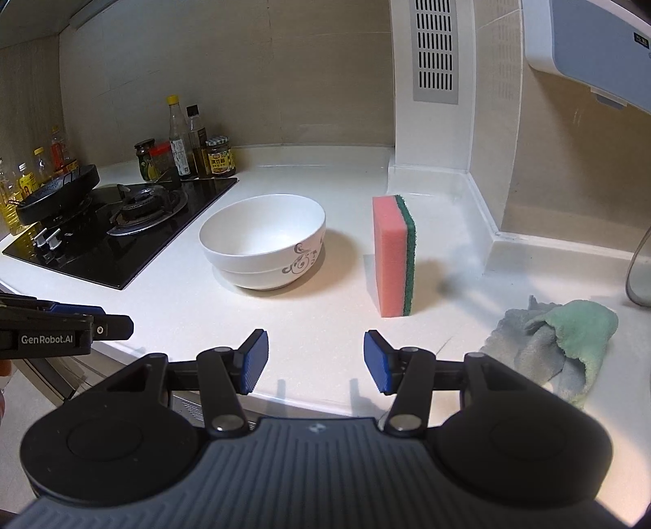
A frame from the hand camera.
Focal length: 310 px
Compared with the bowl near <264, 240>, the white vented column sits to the right in the photo.
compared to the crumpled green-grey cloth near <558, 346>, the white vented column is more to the left in this shot.
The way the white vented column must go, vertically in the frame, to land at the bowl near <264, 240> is down.
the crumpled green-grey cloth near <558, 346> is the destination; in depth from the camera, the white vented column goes closer
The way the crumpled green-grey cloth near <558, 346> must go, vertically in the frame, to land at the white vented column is up.
